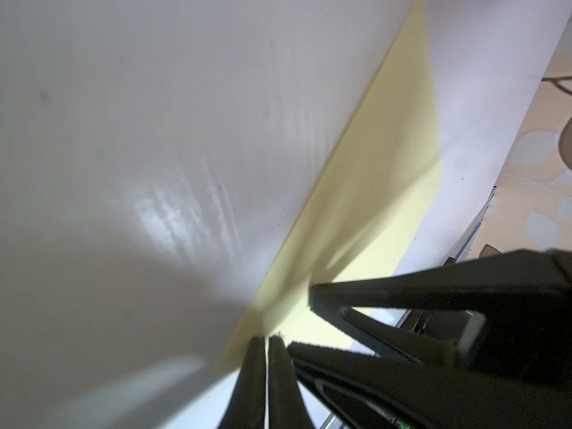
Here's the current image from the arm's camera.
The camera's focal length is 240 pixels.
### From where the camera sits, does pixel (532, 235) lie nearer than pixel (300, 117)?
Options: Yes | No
No

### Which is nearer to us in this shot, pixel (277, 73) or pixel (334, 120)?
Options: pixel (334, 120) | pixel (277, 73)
pixel (277, 73)

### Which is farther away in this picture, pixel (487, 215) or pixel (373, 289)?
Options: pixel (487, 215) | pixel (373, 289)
pixel (487, 215)

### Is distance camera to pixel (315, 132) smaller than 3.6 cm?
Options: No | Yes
No

